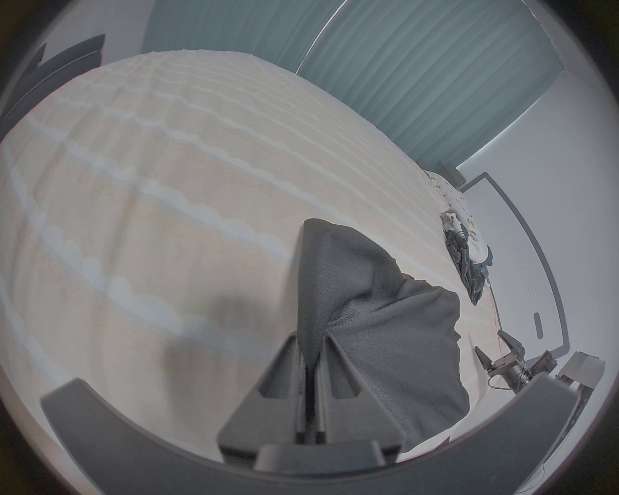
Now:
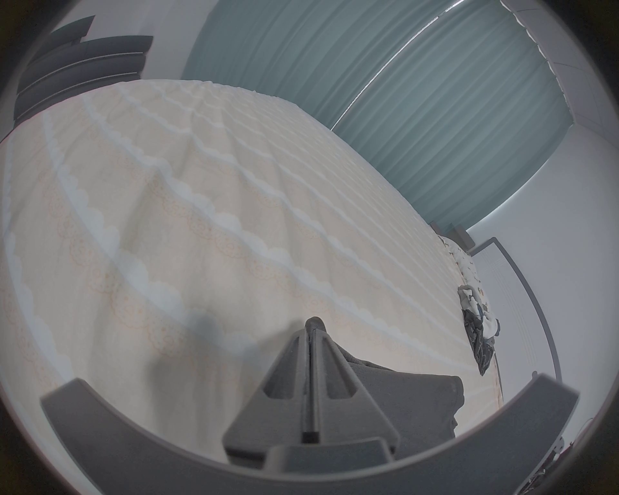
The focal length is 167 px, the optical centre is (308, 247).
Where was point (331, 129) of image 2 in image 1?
[296, 72]
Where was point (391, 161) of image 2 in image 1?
[365, 97]
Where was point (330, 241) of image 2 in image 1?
[220, 118]
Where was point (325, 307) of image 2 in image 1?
[186, 148]
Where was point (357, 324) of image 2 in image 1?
[221, 163]
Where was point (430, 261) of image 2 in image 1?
[395, 174]
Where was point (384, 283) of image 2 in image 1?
[288, 152]
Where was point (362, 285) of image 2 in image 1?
[247, 144]
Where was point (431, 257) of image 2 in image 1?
[400, 174]
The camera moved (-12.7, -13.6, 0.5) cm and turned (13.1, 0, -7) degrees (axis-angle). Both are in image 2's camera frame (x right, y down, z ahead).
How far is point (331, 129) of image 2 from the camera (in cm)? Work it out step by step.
Same point in image 1: (296, 72)
Lens distortion: too large to triangulate
Depth by eye ≈ 117.1 cm
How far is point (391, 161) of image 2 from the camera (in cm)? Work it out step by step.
Same point in image 1: (365, 97)
Lens distortion: too large to triangulate
Depth by eye ≈ 123.0 cm
